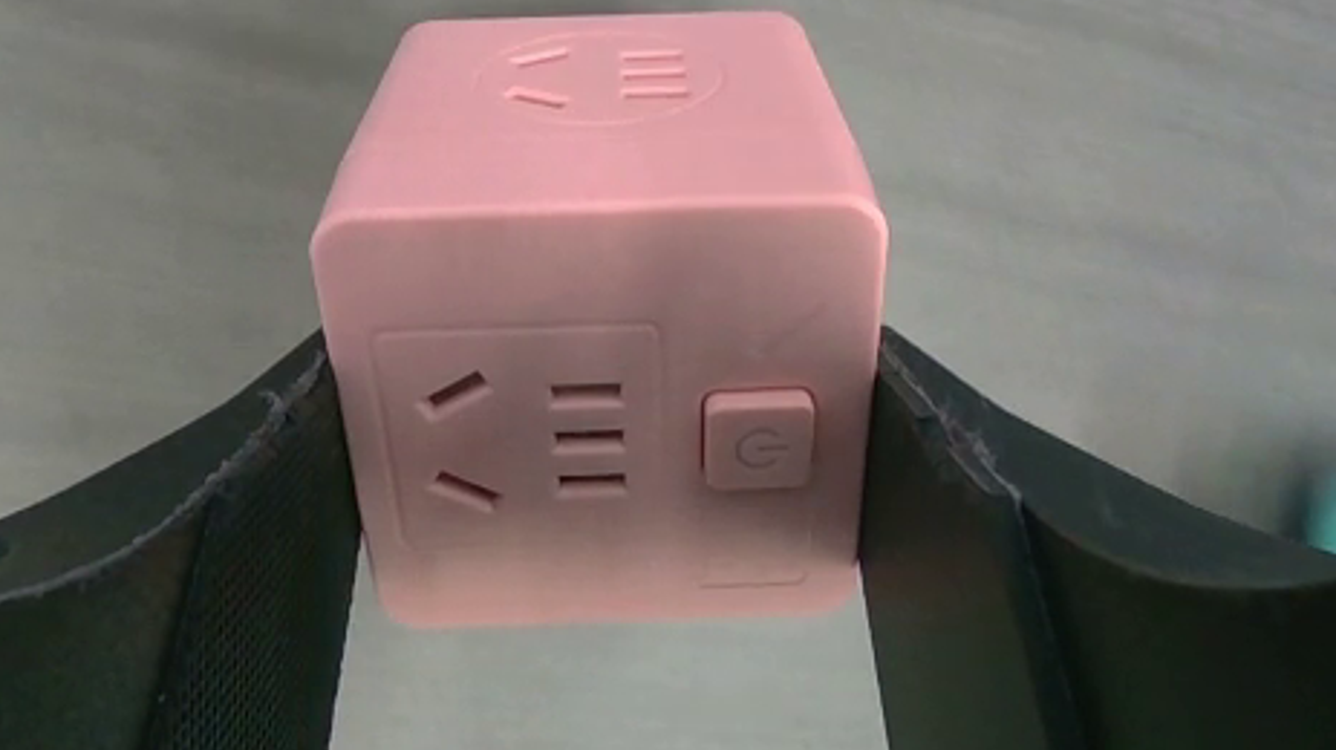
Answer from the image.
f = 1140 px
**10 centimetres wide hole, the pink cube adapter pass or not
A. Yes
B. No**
A. Yes

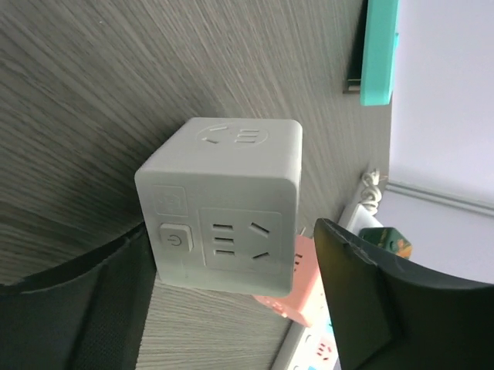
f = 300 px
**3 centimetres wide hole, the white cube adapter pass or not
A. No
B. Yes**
A. No

